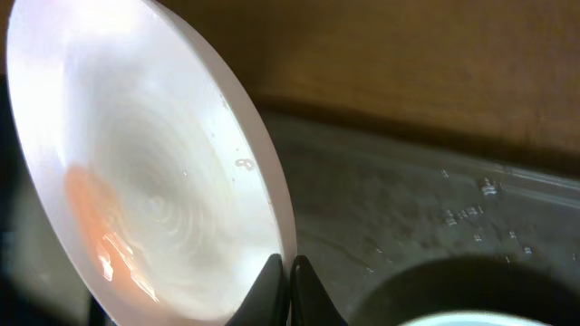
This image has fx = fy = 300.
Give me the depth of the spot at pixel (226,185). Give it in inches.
4.7
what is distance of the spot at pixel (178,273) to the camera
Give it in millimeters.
144
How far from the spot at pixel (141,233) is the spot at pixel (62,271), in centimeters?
26.5
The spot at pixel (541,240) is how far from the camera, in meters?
0.177
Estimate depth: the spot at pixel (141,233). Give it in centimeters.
14.9
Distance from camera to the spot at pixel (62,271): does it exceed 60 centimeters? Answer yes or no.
no
